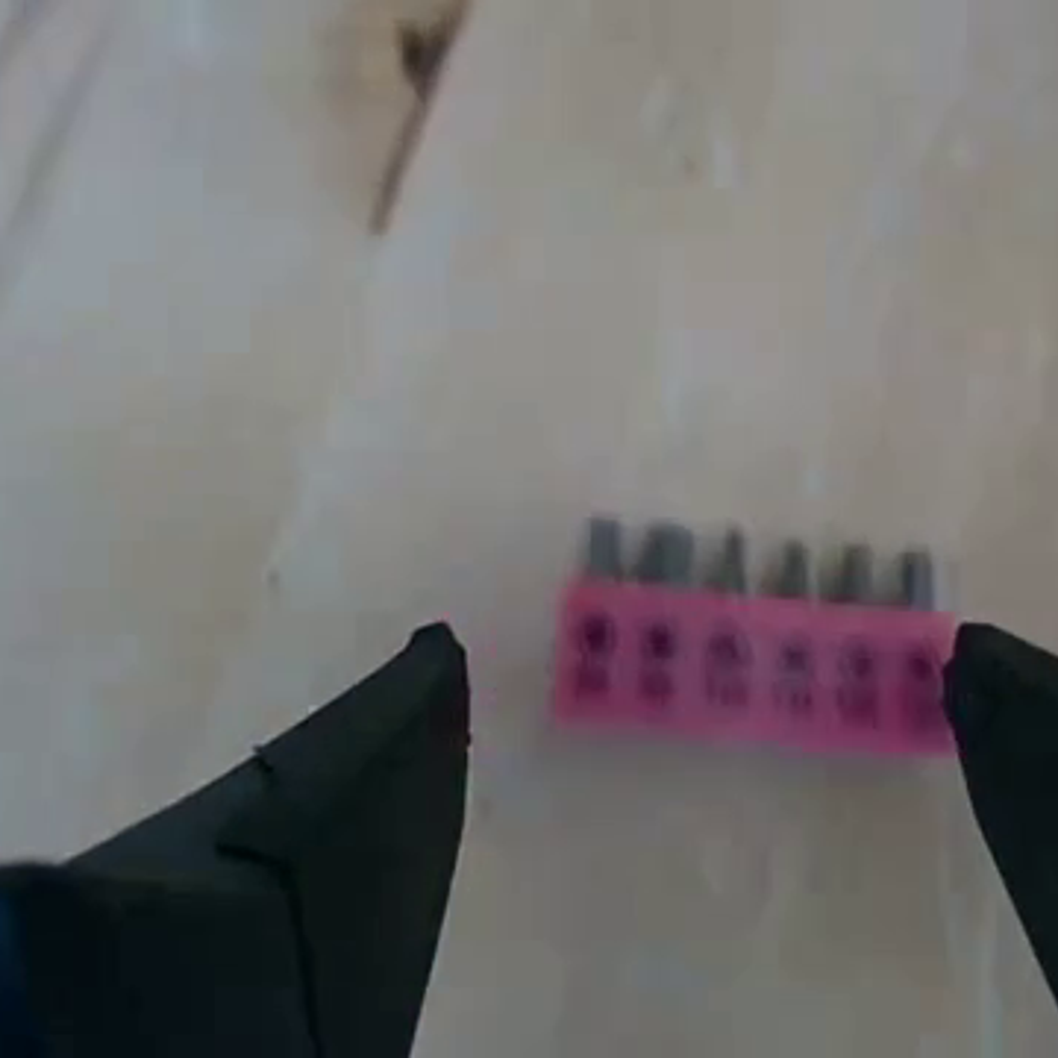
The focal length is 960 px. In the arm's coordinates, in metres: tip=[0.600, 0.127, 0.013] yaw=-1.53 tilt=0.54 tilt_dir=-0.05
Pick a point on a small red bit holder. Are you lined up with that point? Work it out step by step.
Small red bit holder: at (759, 662)
Going straight down, the gripper lands at: (712, 694)
Offset right in the picture ≈ 0.006 m
Offset up in the picture ≈ 0.004 m
Picture right, in the arm's axes = (cos(yaw), sin(yaw)) = (cos(-1.53), sin(-1.53)) = (0.041, -0.999)
Picture up, in the arm's axes = (-sin(yaw), cos(yaw)) = (0.999, 0.041)
Move = offset right × picture right + offset up × picture up = 0.006 × (0.041, -0.999) + 0.004 × (0.999, 0.041) = (0.004, -0.006) m
New position = tip + move = (0.600, 0.127) + (0.004, -0.006) = (0.604, 0.121) m
Distance to move = √(0.004² + (-0.006)²) = 0.007 m
Lined up (within 0.02 m)? 0.007 < 0.02, so yes
